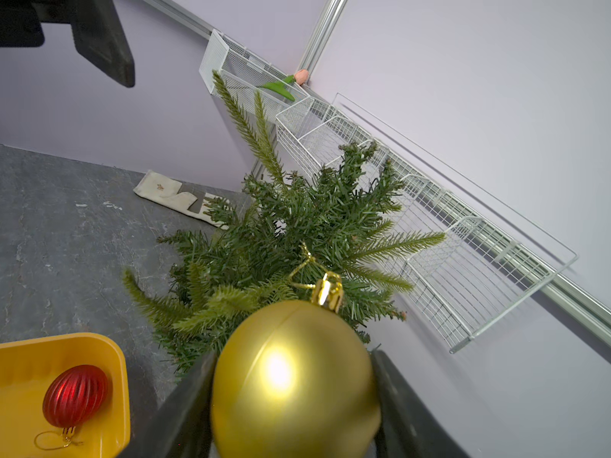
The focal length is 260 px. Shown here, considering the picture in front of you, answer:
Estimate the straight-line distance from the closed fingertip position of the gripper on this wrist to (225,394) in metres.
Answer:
0.032

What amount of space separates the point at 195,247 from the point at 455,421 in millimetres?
488

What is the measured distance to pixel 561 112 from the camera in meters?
0.365

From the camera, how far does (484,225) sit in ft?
1.372

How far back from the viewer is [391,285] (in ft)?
0.880

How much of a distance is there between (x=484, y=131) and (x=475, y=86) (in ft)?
0.252

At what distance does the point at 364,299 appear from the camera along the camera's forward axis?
22.7 centimetres

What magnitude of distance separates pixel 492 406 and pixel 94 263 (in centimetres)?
68.4

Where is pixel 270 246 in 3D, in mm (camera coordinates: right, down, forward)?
(-34, 15, 244)

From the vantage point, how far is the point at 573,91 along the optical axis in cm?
35.8

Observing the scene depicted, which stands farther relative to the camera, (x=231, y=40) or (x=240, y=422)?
(x=231, y=40)

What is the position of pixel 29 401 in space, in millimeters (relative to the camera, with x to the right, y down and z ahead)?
(-318, 185, 279)

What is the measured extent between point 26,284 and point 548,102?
0.789 metres

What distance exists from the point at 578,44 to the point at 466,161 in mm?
176

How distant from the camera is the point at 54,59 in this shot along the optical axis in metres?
0.494

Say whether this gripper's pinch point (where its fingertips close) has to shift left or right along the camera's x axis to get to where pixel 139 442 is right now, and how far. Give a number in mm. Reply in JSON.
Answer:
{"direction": "left", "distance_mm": 29}

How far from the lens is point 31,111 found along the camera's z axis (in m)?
0.523

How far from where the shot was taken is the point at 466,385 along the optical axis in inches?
17.26

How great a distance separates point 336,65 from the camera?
710 mm

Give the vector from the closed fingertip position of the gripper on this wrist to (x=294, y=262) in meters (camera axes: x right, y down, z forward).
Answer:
(-0.006, -0.018, 0.160)

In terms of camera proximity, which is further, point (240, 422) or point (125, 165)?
point (125, 165)

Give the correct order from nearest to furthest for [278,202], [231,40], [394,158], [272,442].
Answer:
[272,442], [278,202], [394,158], [231,40]

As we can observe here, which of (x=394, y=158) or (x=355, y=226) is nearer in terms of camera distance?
(x=355, y=226)

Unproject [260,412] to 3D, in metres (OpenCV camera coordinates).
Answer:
(-0.012, 0.043, 0.065)

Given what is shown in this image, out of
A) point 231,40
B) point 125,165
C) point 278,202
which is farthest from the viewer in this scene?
point 125,165

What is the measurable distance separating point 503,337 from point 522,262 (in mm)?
113

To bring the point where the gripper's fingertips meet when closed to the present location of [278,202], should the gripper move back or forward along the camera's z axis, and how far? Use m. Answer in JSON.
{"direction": "forward", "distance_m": 0.109}
